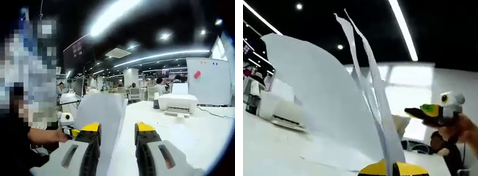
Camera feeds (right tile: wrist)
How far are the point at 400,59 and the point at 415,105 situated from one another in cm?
138.7

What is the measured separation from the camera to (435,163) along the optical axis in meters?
0.650

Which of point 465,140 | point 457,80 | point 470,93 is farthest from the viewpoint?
point 457,80

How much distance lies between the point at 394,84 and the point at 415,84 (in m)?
0.536

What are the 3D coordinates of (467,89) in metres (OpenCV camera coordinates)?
(2.175, -0.029, 1.922)

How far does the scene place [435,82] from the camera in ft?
7.956

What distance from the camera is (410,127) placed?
7.645 ft

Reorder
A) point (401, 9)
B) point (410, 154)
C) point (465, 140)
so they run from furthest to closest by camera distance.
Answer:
1. point (401, 9)
2. point (410, 154)
3. point (465, 140)

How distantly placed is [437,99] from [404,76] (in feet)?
3.290

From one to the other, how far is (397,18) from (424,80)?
1558 mm

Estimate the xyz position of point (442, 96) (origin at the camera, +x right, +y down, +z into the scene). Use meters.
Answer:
(0.248, 0.021, 0.327)

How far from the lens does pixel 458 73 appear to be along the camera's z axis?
7.113 feet

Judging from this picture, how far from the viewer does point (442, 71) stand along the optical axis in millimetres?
2423

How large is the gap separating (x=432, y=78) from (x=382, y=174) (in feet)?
9.540

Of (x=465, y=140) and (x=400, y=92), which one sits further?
(x=400, y=92)

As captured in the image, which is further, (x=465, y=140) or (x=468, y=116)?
(x=468, y=116)

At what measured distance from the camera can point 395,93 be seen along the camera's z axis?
2.862 metres

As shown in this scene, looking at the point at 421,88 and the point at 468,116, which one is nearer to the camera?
the point at 468,116

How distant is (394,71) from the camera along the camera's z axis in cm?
315.9

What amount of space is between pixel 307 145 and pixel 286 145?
124mm

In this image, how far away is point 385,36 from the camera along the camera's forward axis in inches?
113.46

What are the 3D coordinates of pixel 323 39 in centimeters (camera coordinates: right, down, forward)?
(-117.5, -145.2, 355.6)

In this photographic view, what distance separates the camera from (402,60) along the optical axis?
3188mm
